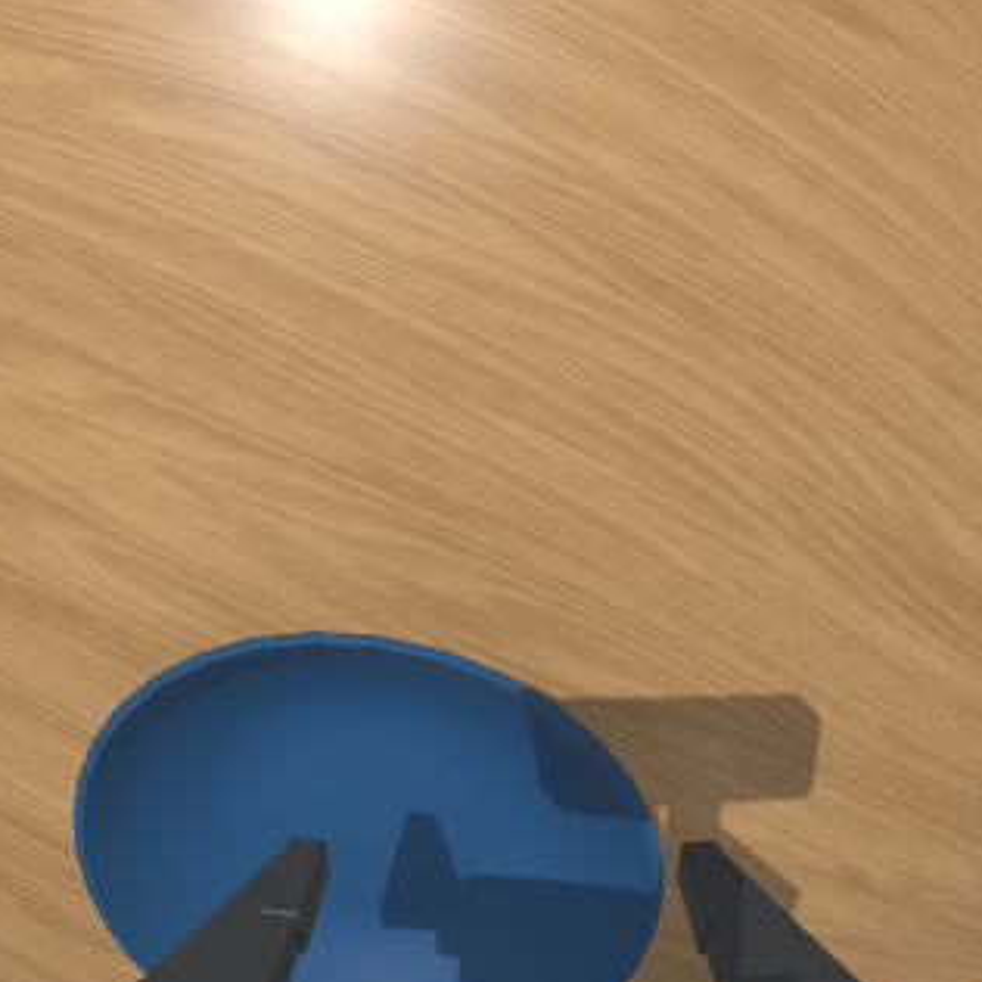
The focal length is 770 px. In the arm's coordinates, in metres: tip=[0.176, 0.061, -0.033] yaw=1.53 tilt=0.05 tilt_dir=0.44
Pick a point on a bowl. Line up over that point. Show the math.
Bowl: at (417, 821)
Where the gripper would land: (498, 716)
Error right in the picture ~ -0.025 m
Error up in the picture ~ -0.045 m
Picture right, in the arm's axes = (cos(yaw), sin(yaw)) = (cos(1.53), sin(1.53)) = (0.041, 0.999)
Picture up, in the arm's axes = (-sin(yaw), cos(yaw)) = (-0.999, 0.041)
Move = error right * picture right + error up * picture up = -0.025 * (0.041, 0.999) + (-0.045) * (-0.999, 0.041) = (0.044, -0.027) m
New position = tip + move = (0.176, 0.061) + (0.044, -0.027) = (0.220, 0.034) m
Length of the move = sqrt(0.044**2 + (-0.027)**2) = 0.052 m
Lined up to begin with (within 0.02 m)? 0.052 >= 0.02, so no
